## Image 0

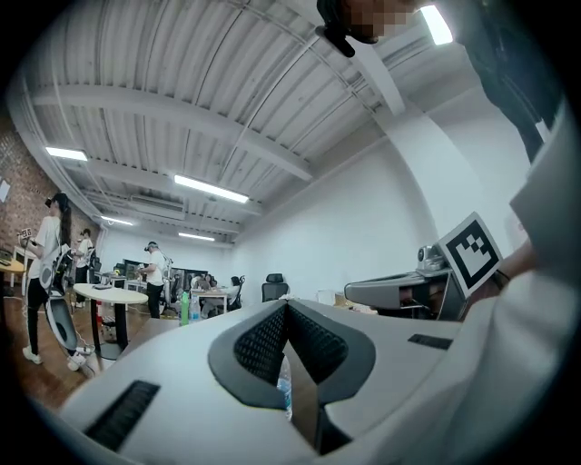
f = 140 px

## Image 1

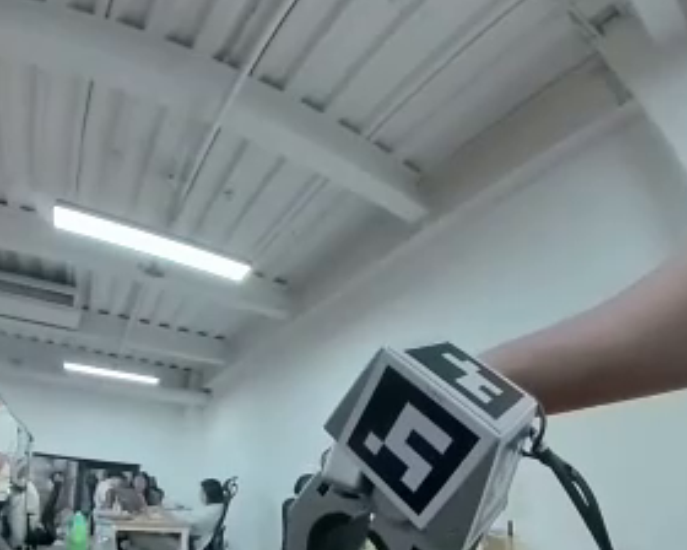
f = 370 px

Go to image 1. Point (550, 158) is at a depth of 6 ft.
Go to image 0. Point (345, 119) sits 5 ft from the camera.
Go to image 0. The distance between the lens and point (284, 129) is 6 ft.
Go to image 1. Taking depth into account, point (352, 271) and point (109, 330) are 10 ft apart.
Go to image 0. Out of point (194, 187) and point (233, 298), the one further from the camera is point (233, 298).
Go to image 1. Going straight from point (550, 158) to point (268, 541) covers 12 ft.
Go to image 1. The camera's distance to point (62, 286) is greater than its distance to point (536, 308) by 5 ft.
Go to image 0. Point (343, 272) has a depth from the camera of 6 ft.
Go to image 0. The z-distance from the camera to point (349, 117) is 5 ft.
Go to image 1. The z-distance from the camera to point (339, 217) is 10 ft.
